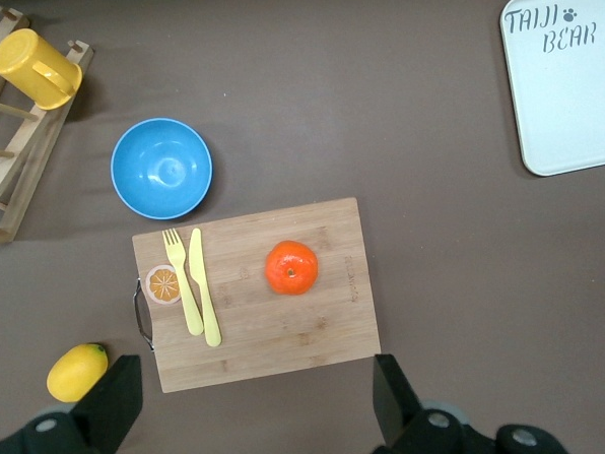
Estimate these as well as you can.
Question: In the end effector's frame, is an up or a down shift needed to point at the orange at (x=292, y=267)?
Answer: down

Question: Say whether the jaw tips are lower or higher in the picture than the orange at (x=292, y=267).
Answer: lower

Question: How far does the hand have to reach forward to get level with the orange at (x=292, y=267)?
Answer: 0.346 m

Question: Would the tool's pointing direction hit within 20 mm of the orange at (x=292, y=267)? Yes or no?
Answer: no

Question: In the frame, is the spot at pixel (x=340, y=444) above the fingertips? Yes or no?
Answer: no

